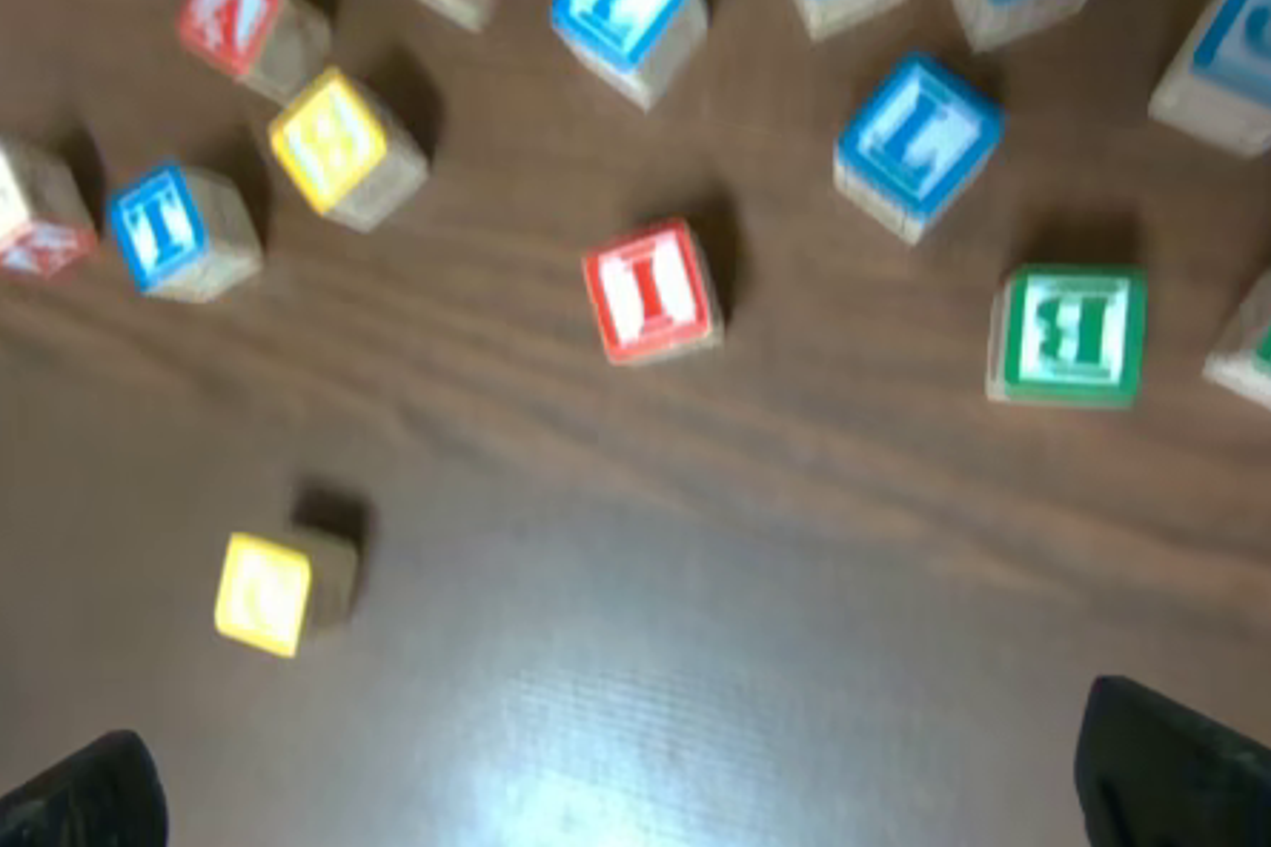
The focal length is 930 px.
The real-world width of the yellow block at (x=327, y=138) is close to 0.032 m.
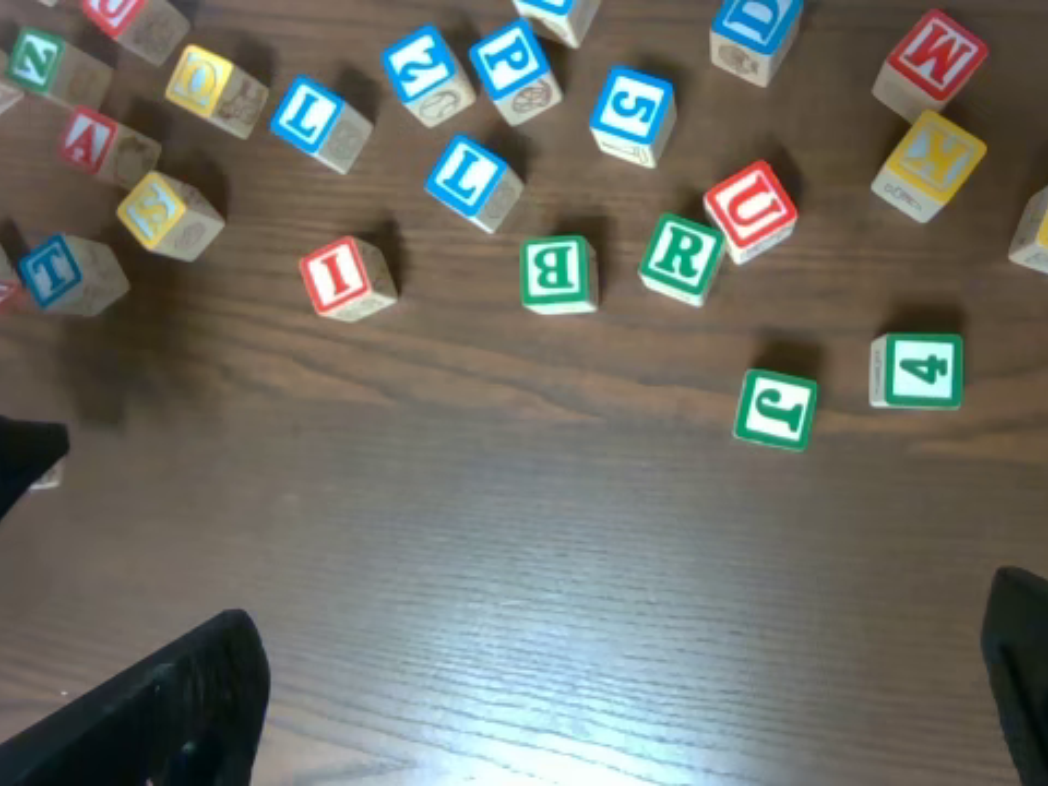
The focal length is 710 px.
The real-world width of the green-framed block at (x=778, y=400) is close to 0.031 m.
